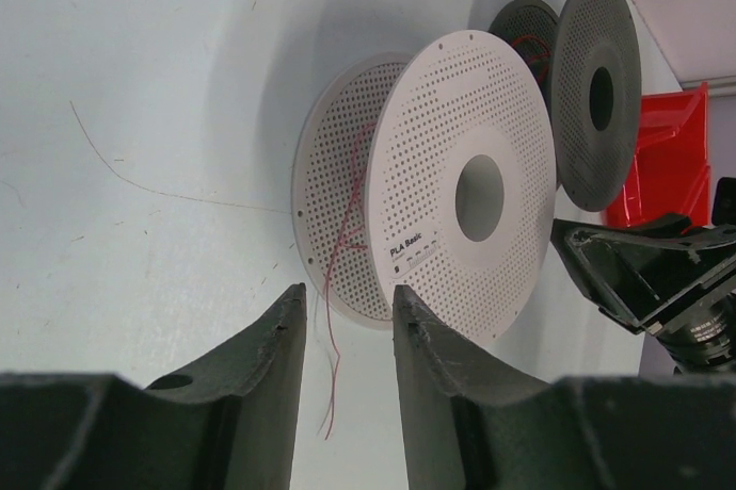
How far is the white perforated spool at pixel (463, 111) from the end of the gripper fingers? (in millimetres) Digits only.
162
What's the camera depth reading for the grey spool at pixel (595, 66)? (in millimetres) Digits only.
383
sideways move needed to align with the grey spool at pixel (595, 66)? (in millimetres) Digits only. Count left as positive.
-205
